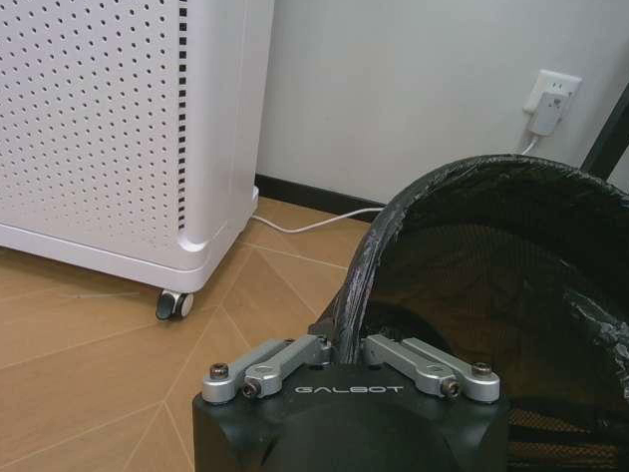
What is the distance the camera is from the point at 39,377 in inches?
19.91

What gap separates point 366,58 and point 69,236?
2.203 feet

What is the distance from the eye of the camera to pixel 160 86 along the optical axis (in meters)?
0.452

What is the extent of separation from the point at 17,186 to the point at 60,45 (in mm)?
227

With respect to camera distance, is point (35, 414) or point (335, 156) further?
point (335, 156)

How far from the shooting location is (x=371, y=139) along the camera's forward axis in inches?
36.83

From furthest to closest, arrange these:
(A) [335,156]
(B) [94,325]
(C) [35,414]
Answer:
(A) [335,156], (B) [94,325], (C) [35,414]

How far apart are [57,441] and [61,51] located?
17.54 inches

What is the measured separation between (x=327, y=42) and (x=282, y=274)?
510 millimetres

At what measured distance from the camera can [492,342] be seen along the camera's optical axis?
0.306 meters

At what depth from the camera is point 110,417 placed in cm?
47.7

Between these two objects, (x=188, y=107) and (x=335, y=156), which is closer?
(x=188, y=107)

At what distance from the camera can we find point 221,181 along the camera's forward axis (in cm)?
59.0

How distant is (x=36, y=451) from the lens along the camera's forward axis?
16.96 inches

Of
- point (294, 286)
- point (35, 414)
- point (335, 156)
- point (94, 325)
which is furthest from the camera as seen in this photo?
point (335, 156)

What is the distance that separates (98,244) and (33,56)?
257 mm

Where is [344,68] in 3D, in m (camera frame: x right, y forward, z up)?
(0.066, 0.871, 0.372)

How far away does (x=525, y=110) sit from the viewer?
0.844 meters

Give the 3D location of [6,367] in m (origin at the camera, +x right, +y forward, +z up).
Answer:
(-0.402, 0.509, -0.172)

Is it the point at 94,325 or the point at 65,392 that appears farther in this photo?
the point at 94,325

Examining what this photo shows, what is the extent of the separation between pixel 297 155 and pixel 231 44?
0.498 m

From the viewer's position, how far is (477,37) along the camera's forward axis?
2.625 feet

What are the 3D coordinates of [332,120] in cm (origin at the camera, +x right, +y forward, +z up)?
(4.2, 92.9, 27.3)
